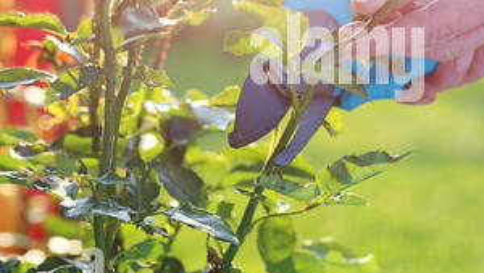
> What's the depth of the green leaf at pixel [354, 172] in this frame?
Options: 117.6 cm | 68.9 cm | 40.4 cm
68.9 cm
> So how far away from us is the blue pruning shears at pixel [333, 96] in this picture?
Options: 74.4 cm | 44.0 cm
74.4 cm
> Find the depth of the point at [262, 21].
Options: 143.4 cm | 67.6 cm | 31.9 cm | 15.1 cm
67.6 cm
> What depth would a depth sensor at the camera report for the point at [415, 10]?
Options: 36.6 cm | 51.4 cm | 101.4 cm | 72.2 cm
72.2 cm
